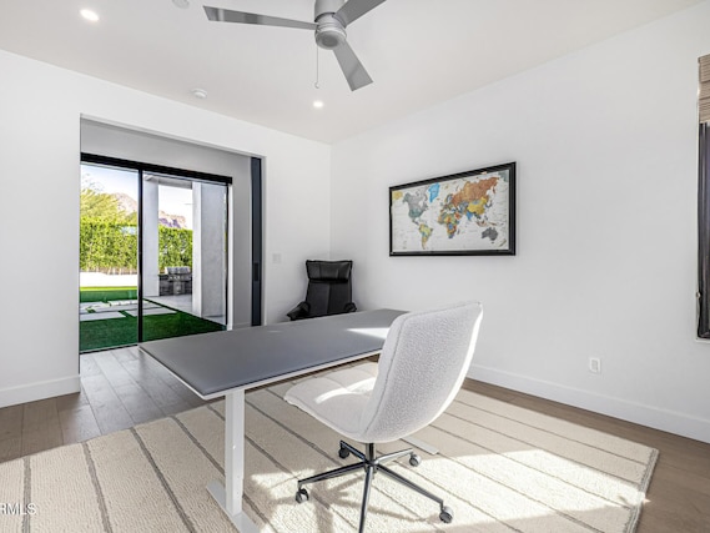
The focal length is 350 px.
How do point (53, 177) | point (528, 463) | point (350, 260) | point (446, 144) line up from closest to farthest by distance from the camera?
1. point (528, 463)
2. point (53, 177)
3. point (446, 144)
4. point (350, 260)

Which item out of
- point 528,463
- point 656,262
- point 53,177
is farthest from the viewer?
point 53,177

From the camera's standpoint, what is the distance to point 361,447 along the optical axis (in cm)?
212

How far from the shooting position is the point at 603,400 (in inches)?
102

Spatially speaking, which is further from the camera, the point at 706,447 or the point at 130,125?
the point at 130,125

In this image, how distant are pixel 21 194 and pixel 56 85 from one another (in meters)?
0.92

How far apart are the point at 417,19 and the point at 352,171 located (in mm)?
2309

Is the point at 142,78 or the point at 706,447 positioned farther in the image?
the point at 142,78

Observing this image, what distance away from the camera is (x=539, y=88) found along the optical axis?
9.42ft

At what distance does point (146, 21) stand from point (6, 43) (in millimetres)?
1170

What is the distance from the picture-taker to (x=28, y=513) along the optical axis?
1484mm

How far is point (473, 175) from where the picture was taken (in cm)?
324

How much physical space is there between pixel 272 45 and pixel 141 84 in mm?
1404

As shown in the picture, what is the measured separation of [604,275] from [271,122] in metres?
3.55

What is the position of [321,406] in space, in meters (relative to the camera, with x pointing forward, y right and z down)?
(1.48, -0.14, 0.59)

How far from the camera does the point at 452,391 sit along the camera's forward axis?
1468 millimetres

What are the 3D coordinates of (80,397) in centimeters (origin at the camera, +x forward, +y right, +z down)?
(278, -222, 106)

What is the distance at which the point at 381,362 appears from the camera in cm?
118

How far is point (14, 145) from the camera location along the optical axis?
2614 mm

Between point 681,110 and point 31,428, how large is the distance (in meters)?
4.65

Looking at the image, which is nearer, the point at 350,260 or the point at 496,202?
the point at 496,202

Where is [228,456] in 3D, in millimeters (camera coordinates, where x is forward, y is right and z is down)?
(1443, -523, 786)

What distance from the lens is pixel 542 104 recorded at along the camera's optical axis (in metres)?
2.86
